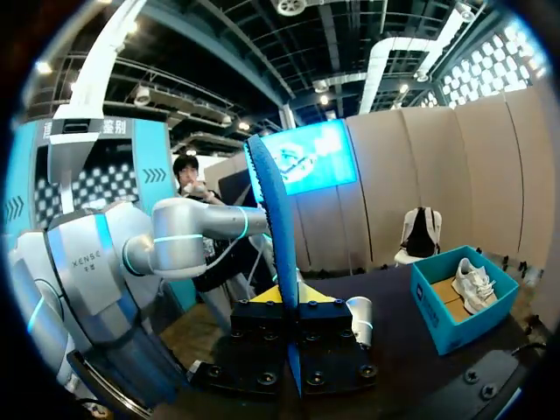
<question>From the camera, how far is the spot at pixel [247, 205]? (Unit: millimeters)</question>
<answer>2000mm</answer>
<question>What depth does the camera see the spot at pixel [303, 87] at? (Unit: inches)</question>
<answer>169in</answer>
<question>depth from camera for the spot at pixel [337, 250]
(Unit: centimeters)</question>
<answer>215cm</answer>
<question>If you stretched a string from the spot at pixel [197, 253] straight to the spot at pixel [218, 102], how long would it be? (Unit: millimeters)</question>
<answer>5300mm</answer>
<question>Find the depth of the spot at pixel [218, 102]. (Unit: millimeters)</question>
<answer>4141mm</answer>
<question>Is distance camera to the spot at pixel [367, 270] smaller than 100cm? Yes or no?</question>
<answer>No</answer>
